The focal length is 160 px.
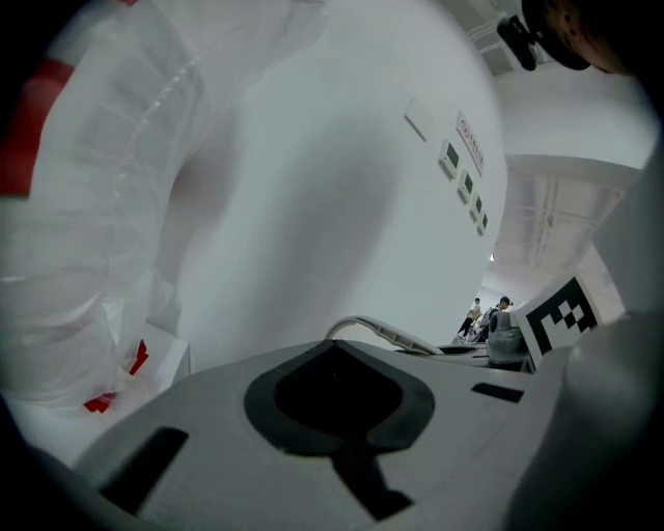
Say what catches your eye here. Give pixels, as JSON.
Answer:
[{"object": "curved handle", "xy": [384, 332]}]

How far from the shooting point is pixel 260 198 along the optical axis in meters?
0.201

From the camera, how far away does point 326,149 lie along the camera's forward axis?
0.216 meters

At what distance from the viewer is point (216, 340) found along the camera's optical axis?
222 mm

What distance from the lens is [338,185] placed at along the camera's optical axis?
24.1cm

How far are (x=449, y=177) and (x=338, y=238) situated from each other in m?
0.398

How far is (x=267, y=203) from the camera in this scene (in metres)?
0.207

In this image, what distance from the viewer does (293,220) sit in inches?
9.01

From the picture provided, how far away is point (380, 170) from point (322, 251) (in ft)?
0.623

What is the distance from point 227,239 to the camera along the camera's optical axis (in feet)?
0.648

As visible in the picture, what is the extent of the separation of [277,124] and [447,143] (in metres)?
0.455

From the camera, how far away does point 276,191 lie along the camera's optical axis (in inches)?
8.15

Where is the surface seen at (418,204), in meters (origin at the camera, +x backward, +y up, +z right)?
(-0.326, 0.141, 0.206)

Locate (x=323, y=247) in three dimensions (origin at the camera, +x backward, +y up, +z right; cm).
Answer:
(-26.1, 3.0, -1.3)

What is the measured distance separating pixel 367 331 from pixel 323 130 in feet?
1.389

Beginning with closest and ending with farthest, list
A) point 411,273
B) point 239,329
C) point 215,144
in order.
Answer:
point 215,144
point 239,329
point 411,273

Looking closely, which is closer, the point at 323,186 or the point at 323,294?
the point at 323,186

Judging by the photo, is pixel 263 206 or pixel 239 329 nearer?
pixel 263 206
